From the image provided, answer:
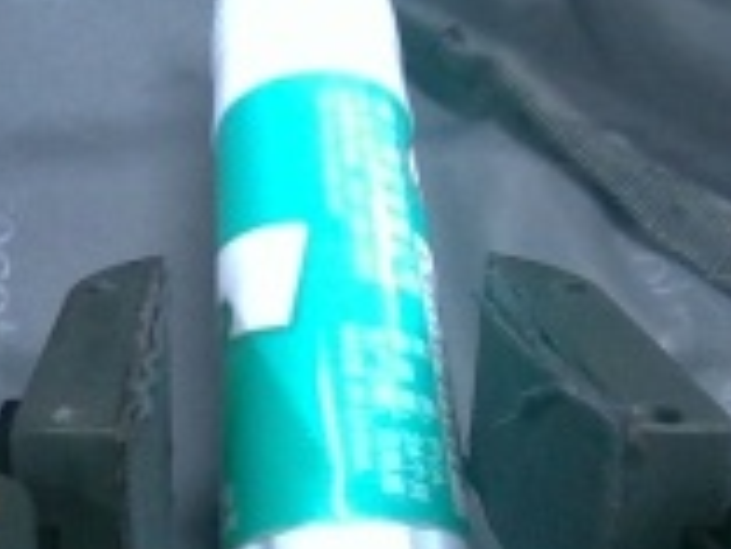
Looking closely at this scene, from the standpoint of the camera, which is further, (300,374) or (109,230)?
(109,230)

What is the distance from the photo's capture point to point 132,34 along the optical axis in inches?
6.18

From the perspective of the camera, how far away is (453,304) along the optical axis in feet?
0.426

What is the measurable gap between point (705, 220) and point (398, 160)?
0.205 feet

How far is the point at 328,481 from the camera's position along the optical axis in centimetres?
7.9

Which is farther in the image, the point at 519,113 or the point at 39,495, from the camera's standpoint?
the point at 519,113

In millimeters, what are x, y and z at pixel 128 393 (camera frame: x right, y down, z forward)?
(-18, 9, 74)

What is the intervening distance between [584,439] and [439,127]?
86mm

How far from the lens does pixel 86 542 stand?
71 millimetres

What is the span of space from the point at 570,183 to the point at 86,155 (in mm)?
70

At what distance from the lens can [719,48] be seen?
0.144 metres

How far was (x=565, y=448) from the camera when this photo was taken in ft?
0.257

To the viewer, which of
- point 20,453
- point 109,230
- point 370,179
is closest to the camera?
point 20,453

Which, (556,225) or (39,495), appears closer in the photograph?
(39,495)

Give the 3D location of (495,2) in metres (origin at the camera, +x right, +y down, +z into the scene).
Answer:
(0.019, -0.041, 0.158)

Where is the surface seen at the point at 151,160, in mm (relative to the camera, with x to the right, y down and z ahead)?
(-31, -17, 145)

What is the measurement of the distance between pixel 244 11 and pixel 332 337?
1.93 inches

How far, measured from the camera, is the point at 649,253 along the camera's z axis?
0.473ft

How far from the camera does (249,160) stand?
0.099 metres

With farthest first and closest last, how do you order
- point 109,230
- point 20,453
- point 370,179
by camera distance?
1. point 109,230
2. point 370,179
3. point 20,453

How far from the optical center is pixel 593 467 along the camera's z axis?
75mm
